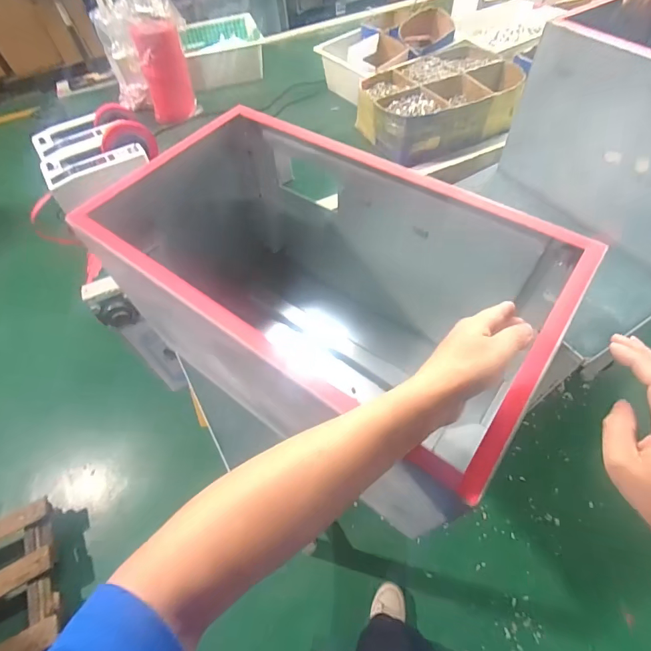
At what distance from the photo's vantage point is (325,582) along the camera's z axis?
1101 millimetres

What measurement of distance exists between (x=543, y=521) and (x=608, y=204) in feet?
3.076

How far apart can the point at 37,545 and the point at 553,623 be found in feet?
4.896

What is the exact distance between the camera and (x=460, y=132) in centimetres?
97.4

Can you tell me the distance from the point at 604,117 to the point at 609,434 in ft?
2.238

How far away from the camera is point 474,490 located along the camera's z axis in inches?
10.61

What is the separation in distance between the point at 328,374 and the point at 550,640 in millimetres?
962

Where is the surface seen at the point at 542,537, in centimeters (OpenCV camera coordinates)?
(65.3, 63.7, 114.2)

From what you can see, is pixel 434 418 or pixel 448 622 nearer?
pixel 434 418

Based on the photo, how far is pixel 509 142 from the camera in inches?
34.67

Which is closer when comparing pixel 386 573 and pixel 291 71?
pixel 386 573

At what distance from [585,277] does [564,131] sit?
567 mm

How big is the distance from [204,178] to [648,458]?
0.651m

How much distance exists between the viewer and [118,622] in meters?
0.186

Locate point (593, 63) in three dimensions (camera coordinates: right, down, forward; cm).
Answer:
(46.8, -45.8, 66.3)

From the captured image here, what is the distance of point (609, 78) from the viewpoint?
65.5cm

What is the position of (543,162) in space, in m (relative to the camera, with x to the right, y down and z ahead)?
(0.474, -0.353, 0.823)

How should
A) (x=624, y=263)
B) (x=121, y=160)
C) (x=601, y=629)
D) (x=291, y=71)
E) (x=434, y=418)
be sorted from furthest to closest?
(x=291, y=71), (x=601, y=629), (x=121, y=160), (x=624, y=263), (x=434, y=418)

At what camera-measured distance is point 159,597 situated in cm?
19.4

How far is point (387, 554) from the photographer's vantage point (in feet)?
3.705

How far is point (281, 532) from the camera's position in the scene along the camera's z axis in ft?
0.731

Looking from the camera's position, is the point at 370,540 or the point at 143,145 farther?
the point at 370,540

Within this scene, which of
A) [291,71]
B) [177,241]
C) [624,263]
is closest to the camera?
[177,241]
